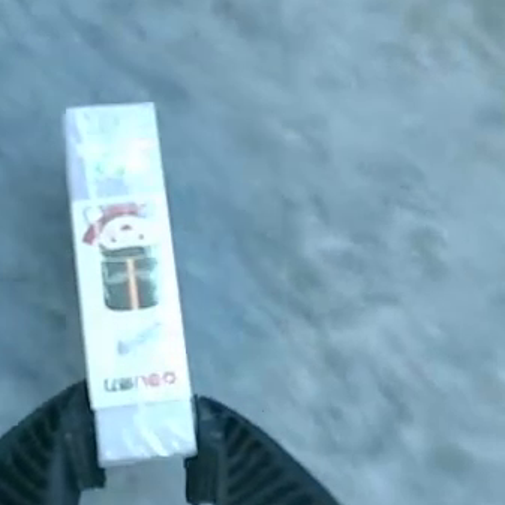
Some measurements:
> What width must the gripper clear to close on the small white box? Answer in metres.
0.016 meters
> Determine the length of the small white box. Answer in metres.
0.060 meters
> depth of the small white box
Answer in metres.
0.113 meters
